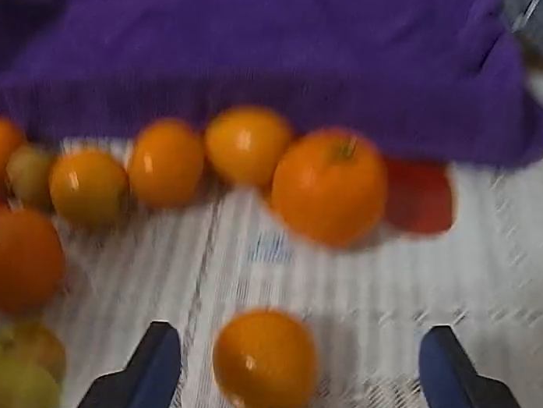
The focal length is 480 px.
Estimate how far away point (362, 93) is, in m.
0.196
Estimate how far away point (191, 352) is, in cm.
15.6
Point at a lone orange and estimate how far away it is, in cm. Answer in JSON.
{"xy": [264, 363], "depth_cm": 13.0}
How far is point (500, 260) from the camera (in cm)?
17.7
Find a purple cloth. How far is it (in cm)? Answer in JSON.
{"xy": [243, 40], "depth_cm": 27.5}
